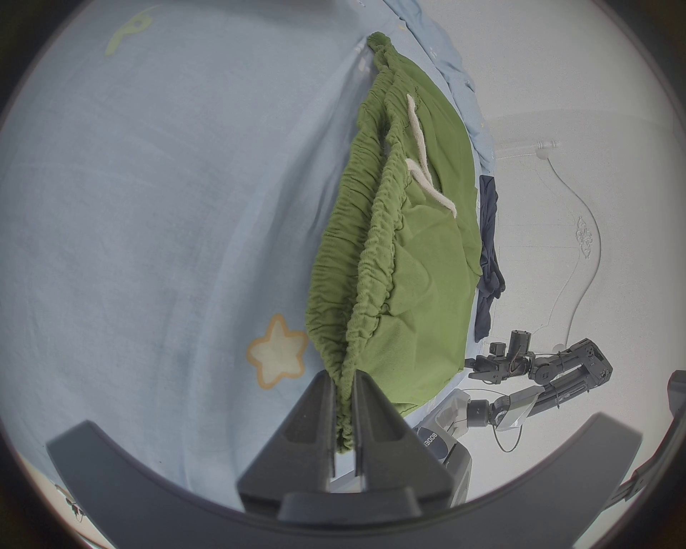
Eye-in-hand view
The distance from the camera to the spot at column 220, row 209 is 6.4 centimetres.
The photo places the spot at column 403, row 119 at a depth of 11.5 centimetres.
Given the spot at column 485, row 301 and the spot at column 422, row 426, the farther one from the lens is the spot at column 485, row 301.
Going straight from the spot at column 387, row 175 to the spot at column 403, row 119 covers 7.4 centimetres.
